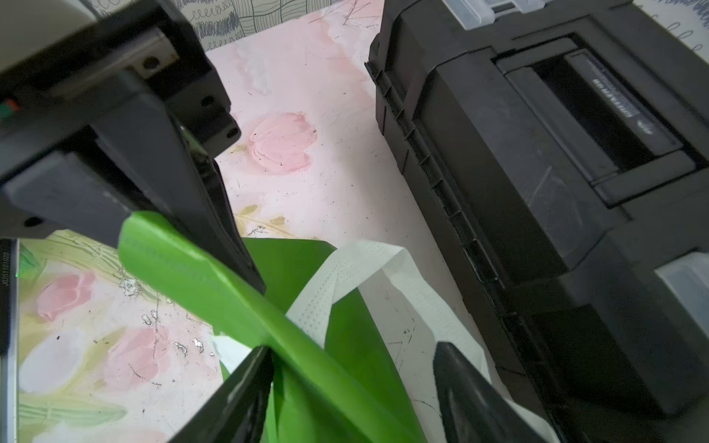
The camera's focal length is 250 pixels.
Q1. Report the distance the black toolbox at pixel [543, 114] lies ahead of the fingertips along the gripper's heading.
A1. 11.5 cm

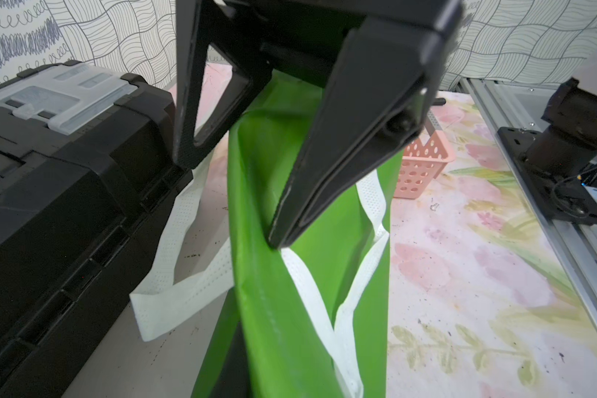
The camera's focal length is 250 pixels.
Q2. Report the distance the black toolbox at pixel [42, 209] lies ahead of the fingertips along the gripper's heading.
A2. 7.8 cm

